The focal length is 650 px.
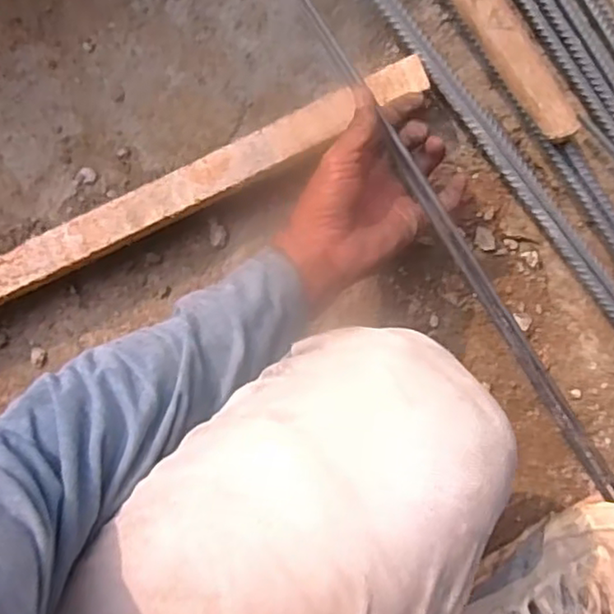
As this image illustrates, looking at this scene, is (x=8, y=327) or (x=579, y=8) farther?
(x=8, y=327)

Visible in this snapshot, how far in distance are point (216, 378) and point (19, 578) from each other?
0.167m

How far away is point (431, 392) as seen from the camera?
0.307 metres

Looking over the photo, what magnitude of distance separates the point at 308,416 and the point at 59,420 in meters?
0.133

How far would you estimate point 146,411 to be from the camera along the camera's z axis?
36.7 centimetres

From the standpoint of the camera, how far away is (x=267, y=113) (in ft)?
1.965

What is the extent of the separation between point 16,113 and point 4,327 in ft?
0.663

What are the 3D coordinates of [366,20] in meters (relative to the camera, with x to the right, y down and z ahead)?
(0.054, -0.262, 0.565)

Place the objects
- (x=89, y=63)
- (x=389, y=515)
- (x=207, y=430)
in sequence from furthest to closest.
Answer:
(x=89, y=63), (x=207, y=430), (x=389, y=515)

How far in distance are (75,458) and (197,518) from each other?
2.97 inches

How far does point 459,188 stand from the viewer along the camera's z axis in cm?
49.8

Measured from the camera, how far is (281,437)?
1.022ft

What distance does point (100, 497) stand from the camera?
345 mm

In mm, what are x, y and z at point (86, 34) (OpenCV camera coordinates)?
(-206, -257, 589)

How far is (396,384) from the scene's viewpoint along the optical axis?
0.309 m

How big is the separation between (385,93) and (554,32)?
0.535 ft

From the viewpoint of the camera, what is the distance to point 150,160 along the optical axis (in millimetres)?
604

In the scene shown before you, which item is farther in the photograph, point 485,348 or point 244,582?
point 485,348

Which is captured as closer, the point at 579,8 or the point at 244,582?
the point at 244,582

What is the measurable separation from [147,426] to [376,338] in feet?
0.444

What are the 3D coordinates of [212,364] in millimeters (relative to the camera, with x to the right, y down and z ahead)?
(-58, 34, 405)

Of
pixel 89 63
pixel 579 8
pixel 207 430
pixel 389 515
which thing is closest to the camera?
pixel 389 515

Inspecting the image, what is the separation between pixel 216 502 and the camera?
0.309 metres
